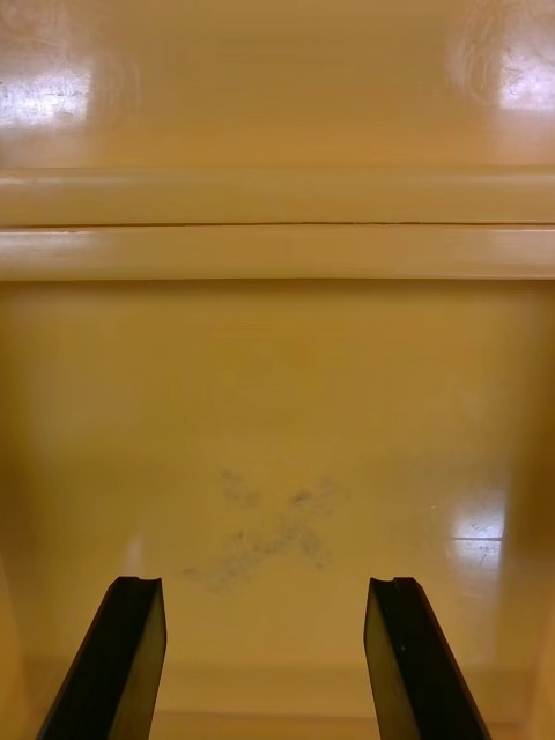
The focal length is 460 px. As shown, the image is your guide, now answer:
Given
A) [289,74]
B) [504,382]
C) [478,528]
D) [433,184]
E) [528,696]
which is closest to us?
[433,184]

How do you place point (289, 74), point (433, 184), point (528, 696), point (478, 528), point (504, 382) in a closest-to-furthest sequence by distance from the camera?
point (433, 184)
point (289, 74)
point (504, 382)
point (478, 528)
point (528, 696)

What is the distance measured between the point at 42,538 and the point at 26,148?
0.189 meters

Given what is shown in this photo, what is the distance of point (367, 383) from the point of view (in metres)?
0.209

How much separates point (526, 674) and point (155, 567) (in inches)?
8.69

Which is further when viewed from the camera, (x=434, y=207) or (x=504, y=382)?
(x=504, y=382)

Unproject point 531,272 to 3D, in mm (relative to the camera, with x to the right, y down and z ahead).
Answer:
(75, -28, 129)

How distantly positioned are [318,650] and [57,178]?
0.872 feet

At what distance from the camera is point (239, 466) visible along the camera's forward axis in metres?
0.223

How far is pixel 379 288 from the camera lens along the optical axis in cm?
19.6

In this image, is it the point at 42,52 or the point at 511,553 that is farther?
the point at 511,553

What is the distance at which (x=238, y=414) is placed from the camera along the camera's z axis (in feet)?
0.706

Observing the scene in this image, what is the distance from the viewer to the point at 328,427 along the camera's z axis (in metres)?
0.216

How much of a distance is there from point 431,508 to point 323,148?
0.573ft

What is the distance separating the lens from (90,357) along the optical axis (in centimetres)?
20.9

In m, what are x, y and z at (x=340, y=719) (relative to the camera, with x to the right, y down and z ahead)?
(0.044, 0.212, 0.273)

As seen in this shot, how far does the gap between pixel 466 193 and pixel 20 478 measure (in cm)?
23.3

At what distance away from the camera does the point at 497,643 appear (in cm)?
25.3

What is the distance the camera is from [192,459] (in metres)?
0.223

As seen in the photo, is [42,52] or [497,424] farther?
[497,424]

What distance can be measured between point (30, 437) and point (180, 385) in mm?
81

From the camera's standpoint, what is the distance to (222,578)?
244mm

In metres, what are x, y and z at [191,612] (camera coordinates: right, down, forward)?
(-0.042, 0.135, 0.252)
